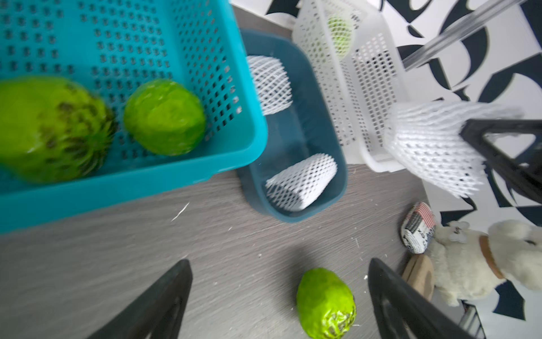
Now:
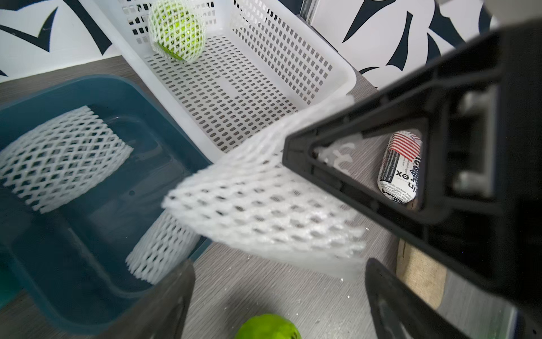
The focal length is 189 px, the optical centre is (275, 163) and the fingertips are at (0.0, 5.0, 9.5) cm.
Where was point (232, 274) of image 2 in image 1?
[308, 232]
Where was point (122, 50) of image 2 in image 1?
[325, 35]
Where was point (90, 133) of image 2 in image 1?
[285, 79]
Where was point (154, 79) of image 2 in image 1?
[338, 64]
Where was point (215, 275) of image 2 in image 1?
[300, 226]
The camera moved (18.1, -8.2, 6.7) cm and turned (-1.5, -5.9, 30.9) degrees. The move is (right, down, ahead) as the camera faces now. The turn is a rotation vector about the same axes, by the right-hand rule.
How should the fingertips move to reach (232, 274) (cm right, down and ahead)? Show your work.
In image 1: (308, 232)
Lens distortion: small
Corrected for the turn = (308, 232) rotated by (1.5, 5.9, -30.9) degrees = (358, 196)
Parallax in x = 358 - 232 = 126 px
Pixels from centre = 358 - 275 = 83 px
Depth = (focal length · move right - pixels from centre · move ahead) / parallax = (189 · 18.1 - 83 · 6.7) / 126 = (3420.9 - 556.1) / 126 = 2864.8 / 126 = 22.7 cm
Right of the camera ≈ -5.2 cm
Down from the camera ≈ 12.5 cm
Offset = (right, down, depth) - fingertips = (-5.2, 12.5, 22.7) - (0.0, 5.0, 9.5) = (-5.2, 7.5, 13.2) cm
Would the fingertips close on that exact spot? no
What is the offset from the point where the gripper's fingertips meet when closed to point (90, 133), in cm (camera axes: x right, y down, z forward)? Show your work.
In image 1: (285, 79)
Lens distortion: small
Corrected for the turn = (285, 79) rotated by (1.5, 5.9, -30.9) degrees = (257, 75)
Parallax in x = 257 - 90 = 167 px
Pixels from centre = 257 - 275 = -18 px
Depth = (focal length · move right - pixels from centre · move ahead) / parallax = (189 · 18.1 - (-18) · 6.7) / 167 = (3420.9 - (-120.6)) / 167 = 3541.5 / 167 = 21.2 cm
Right of the camera ≈ -20.9 cm
Down from the camera ≈ -3.1 cm
Offset = (right, down, depth) - fingertips = (-20.9, -3.1, 21.2) - (0.0, 5.0, 9.5) = (-20.9, -8.1, 11.7) cm
Would the fingertips close on that exact spot? no
